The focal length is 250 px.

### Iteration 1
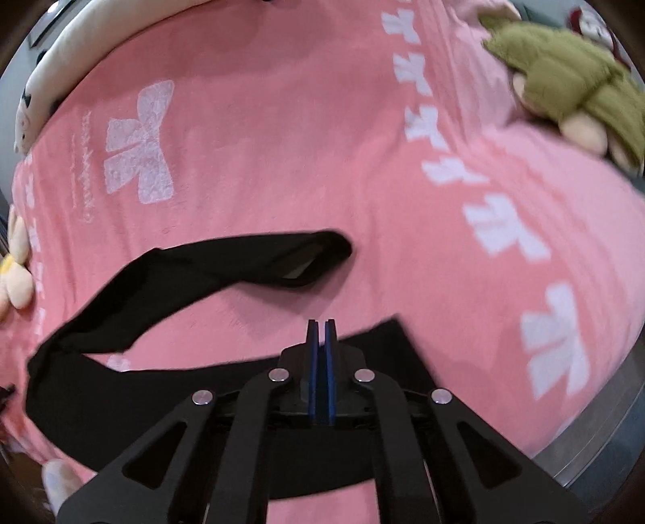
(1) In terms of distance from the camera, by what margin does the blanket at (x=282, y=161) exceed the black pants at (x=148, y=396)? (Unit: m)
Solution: approximately 0.192 metres
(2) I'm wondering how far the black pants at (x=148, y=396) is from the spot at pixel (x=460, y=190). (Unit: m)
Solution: approximately 0.432 metres
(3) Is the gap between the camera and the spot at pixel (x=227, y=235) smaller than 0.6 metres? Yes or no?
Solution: yes
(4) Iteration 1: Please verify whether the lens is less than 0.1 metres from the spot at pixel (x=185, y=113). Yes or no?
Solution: no

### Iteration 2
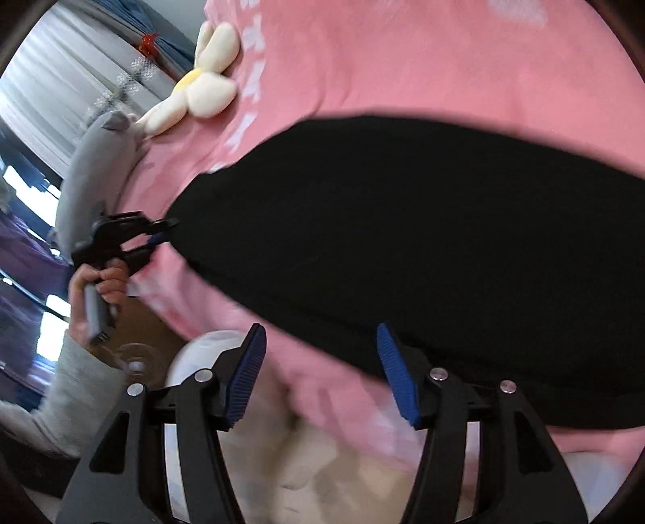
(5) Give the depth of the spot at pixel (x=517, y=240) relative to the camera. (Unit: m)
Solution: approximately 0.116 metres
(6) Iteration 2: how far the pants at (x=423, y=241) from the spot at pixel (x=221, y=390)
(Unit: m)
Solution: approximately 0.141 metres
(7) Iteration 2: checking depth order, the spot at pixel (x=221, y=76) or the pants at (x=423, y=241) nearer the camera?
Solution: the pants at (x=423, y=241)
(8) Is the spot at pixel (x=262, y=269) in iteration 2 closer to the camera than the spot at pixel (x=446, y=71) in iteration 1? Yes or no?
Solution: yes
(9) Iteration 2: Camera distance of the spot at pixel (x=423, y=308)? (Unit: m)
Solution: approximately 0.133 metres
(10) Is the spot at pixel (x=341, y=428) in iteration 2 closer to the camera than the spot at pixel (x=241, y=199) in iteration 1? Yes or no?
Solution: yes
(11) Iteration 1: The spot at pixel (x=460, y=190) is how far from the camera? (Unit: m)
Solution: approximately 0.263 metres
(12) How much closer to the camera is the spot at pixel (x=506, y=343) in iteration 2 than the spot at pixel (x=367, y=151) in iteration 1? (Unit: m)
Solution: 0.274 metres
